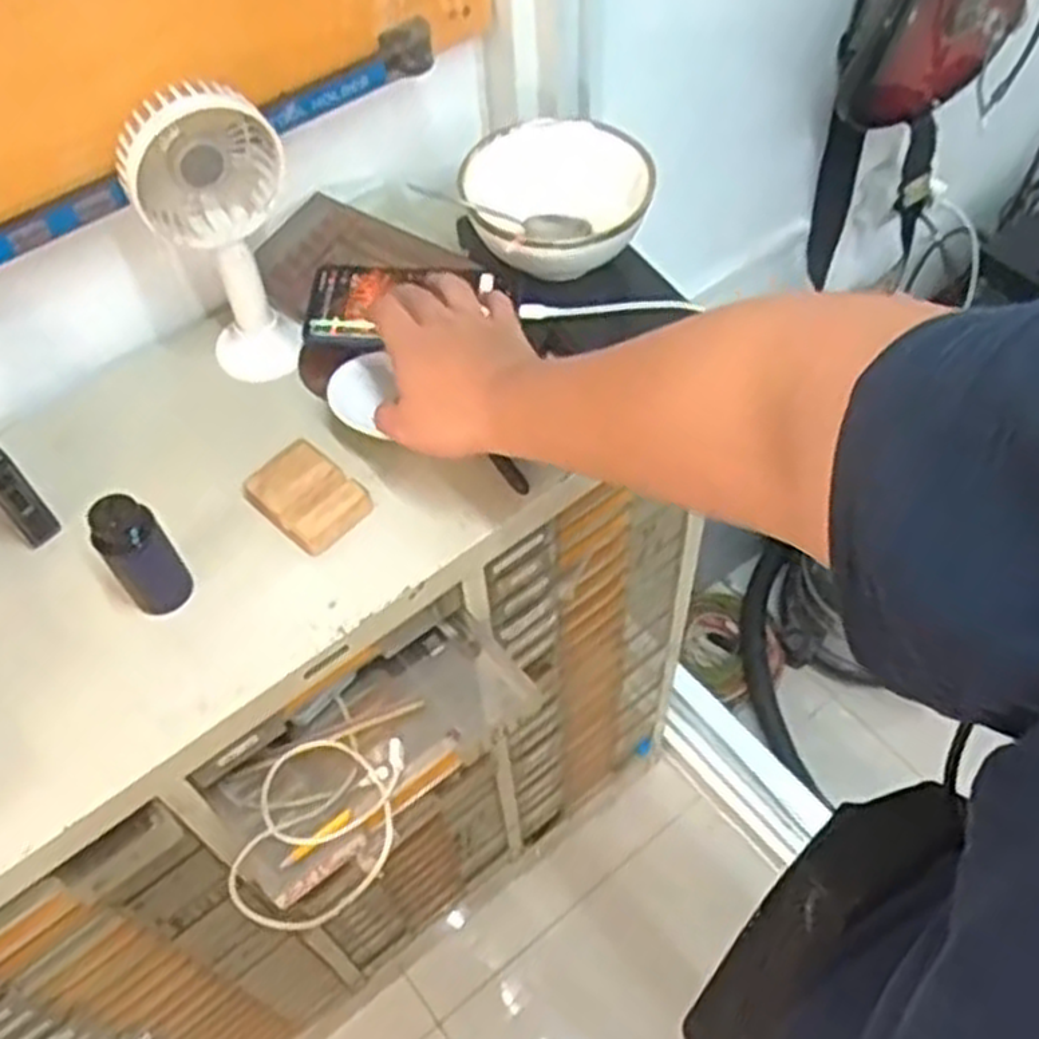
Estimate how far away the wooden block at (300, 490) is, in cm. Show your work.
Endpoints: (268, 461), (347, 533)
Actual size ≈ 7.9 cm
Apparent size = √((347 − 268)² + (533 − 461)²) = 107 px
Focal length ≈ 1000 px
Distance from the camera = focal length × actual size ÷ apparent size = 1000 × 7.9 ÷ 107 = 73.8 cm
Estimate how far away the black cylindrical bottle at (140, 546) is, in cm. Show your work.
Endpoints: (100, 498), (177, 609)
Actual size ≈ 9.0 cm
Apparent size = √((177 − 100)² + (609 − 498)²) = 135 px
Distance from the camera = focal length × actual size ÷ apparent size = 1000 × 9.0 ÷ 135 = 66.7 cm
